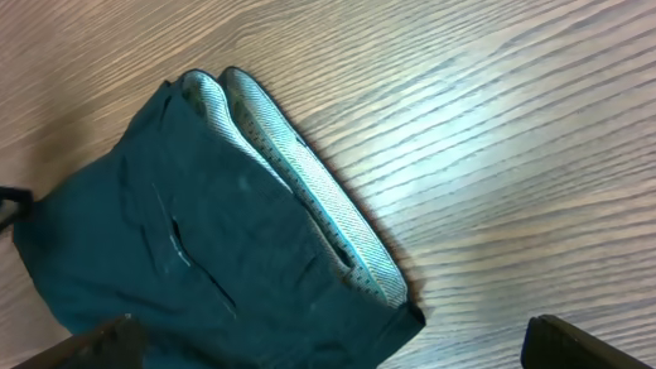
Which one is more in the foreground, point <556, 125> or point <159, 66>? Format: JSON
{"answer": "point <556, 125>"}
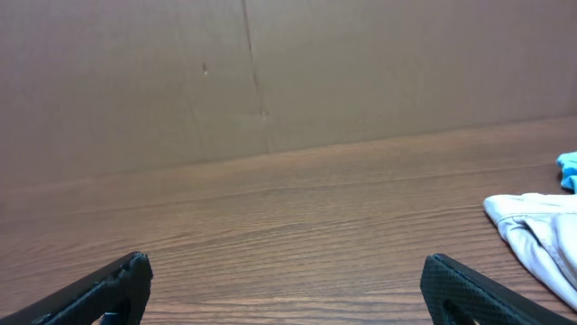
Which one is more in the foreground, point <443, 117> or point <41, 266>? Format: JSON
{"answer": "point <41, 266>"}
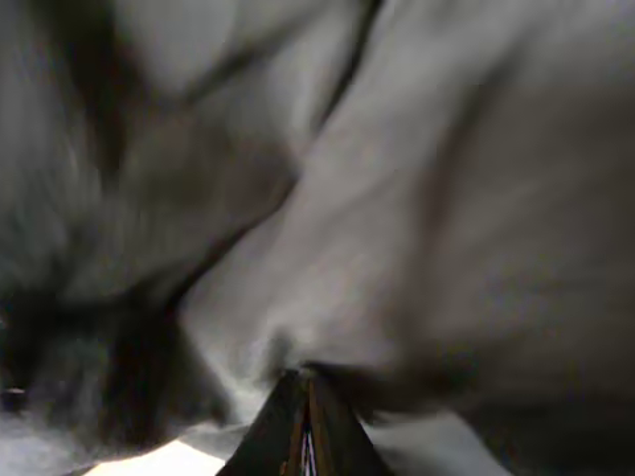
Which one is more in the foreground, point <274, 179> or point <589, 296>? Format: JSON
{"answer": "point <589, 296>"}
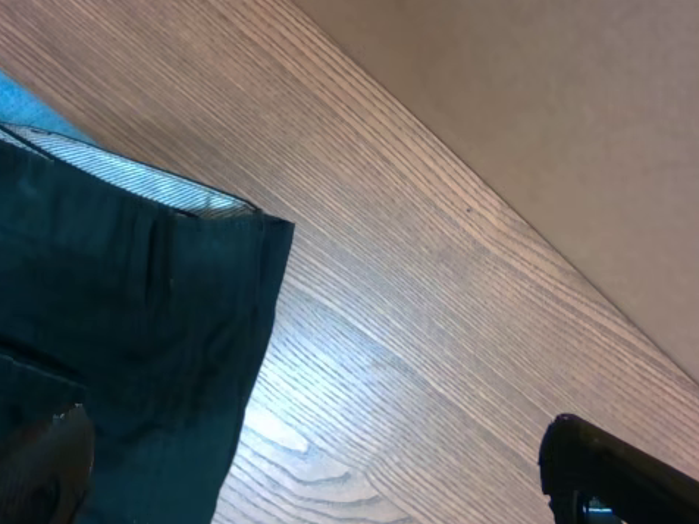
Which one is more in the foreground, point <384, 128> or point <558, 99>? Format: JSON
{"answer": "point <558, 99>"}
